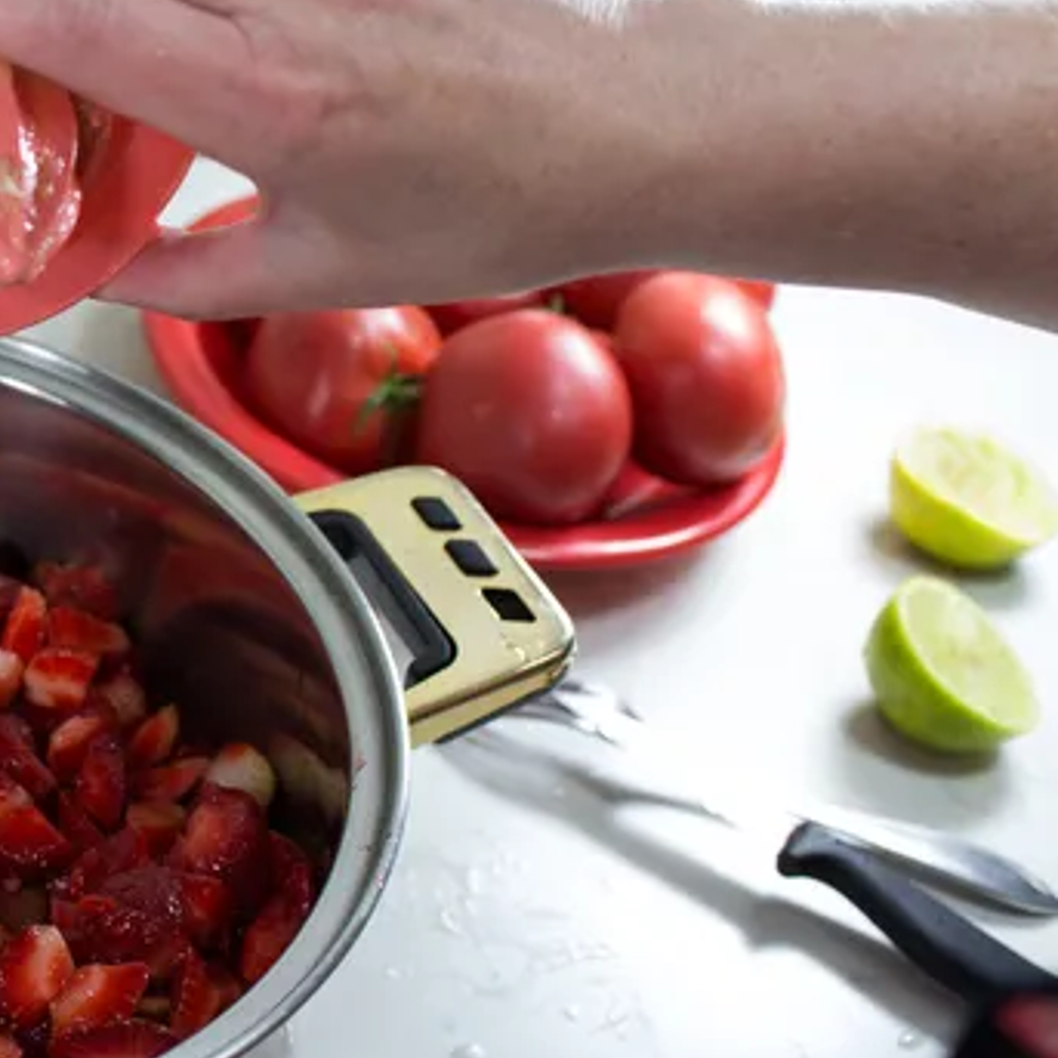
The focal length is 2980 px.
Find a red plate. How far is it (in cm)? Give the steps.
Pixel: (297, 470)
Endpoints: (155, 359), (735, 525)
Apparent span = sqrt((735 - 155)**2 + (525 - 359)**2) = 603 px
Real span ~ 20.8 cm
Distance = focal length * real span / apparent span = 2980 * 20.8 / 603 = 102.8 cm
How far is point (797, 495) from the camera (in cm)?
109.8
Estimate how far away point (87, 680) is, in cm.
90.6
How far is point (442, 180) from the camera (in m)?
0.719
